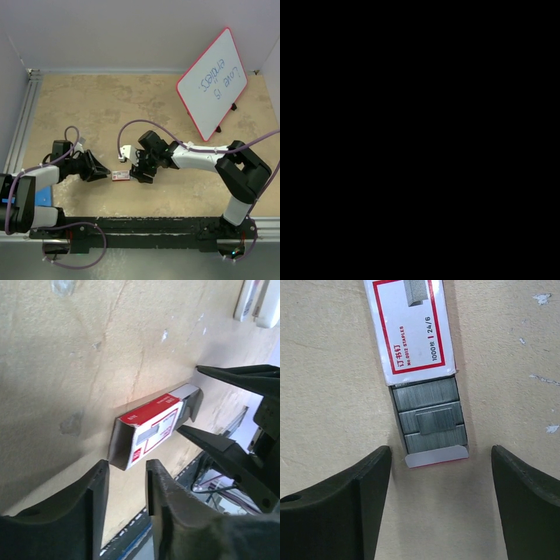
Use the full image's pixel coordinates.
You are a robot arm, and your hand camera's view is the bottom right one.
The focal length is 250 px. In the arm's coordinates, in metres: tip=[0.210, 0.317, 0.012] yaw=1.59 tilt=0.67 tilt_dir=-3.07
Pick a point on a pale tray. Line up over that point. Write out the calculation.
Pale tray: pixel (436, 456)
Where the gripper would land: (440, 450)
Error right in the picture: about -0.003 m
Error up in the picture: about -0.005 m
Picture right, in the arm's axes = (cos(yaw), sin(yaw)) = (cos(1.59), sin(1.59)) = (-0.019, 1.000)
Picture up, in the arm's axes = (-sin(yaw), cos(yaw)) = (-1.000, -0.019)
Move = error right * picture right + error up * picture up = -0.003 * (-0.019, 1.000) + (-0.005) * (-1.000, -0.019) = (0.005, -0.003) m
New position = tip + move = (0.210, 0.317) + (0.005, -0.003) = (0.215, 0.314) m
Distance to move = sqrt(0.005^2 + (-0.003)^2) = 0.006 m
Lined up already (within 0.02 m)? 0.006 < 0.02, so yes
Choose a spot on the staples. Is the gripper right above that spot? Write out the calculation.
Staples: pixel (429, 410)
Where the gripper would land: (440, 450)
Error right in the picture: about -0.007 m
Error up in the picture: about 0.024 m
Picture right, in the arm's axes = (cos(yaw), sin(yaw)) = (cos(1.59), sin(1.59)) = (-0.019, 1.000)
Picture up, in the arm's axes = (-sin(yaw), cos(yaw)) = (-1.000, -0.019)
Move = error right * picture right + error up * picture up = -0.007 * (-0.019, 1.000) + 0.024 * (-1.000, -0.019) = (-0.024, -0.007) m
New position = tip + move = (0.210, 0.317) + (-0.024, -0.007) = (0.186, 0.310) m
Distance to move = sqrt((-0.024)^2 + (-0.007)^2) = 0.025 m
Lined up (within 0.02 m)? 0.025 >= 0.02, so no
